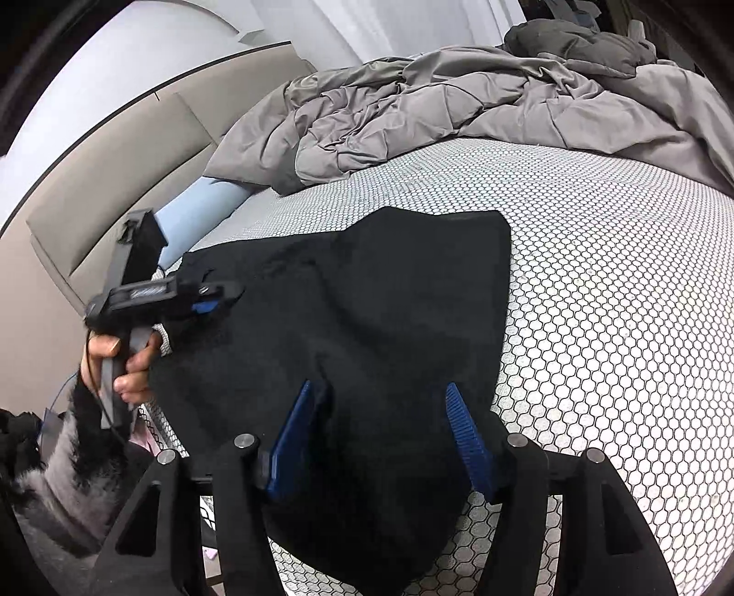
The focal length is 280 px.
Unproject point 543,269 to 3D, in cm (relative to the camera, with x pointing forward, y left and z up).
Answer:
(21.8, -14.8, 3.6)

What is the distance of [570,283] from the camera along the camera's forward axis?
0.647 ft

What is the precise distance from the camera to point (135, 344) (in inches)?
8.13

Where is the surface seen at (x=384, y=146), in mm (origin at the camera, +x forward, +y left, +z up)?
(556, -19, 366)

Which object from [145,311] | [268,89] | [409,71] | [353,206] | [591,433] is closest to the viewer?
[591,433]

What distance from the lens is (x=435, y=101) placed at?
1.635 feet

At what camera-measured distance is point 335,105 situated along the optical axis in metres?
0.67

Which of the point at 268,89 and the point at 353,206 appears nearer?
the point at 353,206

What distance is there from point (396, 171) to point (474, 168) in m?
0.16

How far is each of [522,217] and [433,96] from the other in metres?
0.44

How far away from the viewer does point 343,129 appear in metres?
0.62

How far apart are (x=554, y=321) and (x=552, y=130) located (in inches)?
17.23

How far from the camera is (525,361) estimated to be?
17.0 centimetres

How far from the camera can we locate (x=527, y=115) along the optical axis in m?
0.40

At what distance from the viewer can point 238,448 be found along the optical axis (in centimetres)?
7.1

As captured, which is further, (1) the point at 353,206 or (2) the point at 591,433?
(1) the point at 353,206

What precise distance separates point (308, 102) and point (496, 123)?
60.9 centimetres

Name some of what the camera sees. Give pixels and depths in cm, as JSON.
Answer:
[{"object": "bed", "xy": [619, 284], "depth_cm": 17.6}]
